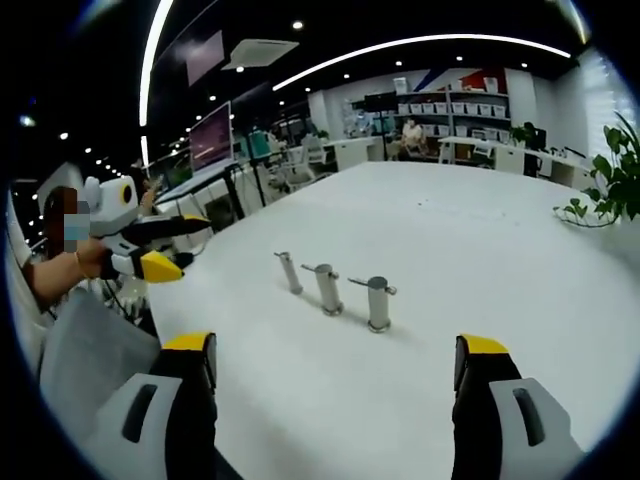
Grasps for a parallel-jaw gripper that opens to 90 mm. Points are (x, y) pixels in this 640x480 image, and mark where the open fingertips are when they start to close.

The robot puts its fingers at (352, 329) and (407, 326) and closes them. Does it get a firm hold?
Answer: No

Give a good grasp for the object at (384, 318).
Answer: [[352, 308], [410, 301]]

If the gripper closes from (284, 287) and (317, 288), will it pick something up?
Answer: No

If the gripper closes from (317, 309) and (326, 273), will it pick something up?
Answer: Yes

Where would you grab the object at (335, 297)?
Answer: [[313, 288], [349, 289]]

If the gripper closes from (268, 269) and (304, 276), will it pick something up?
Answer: Yes

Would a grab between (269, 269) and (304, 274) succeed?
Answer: Yes

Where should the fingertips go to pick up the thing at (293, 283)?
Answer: [[279, 276], [299, 268]]

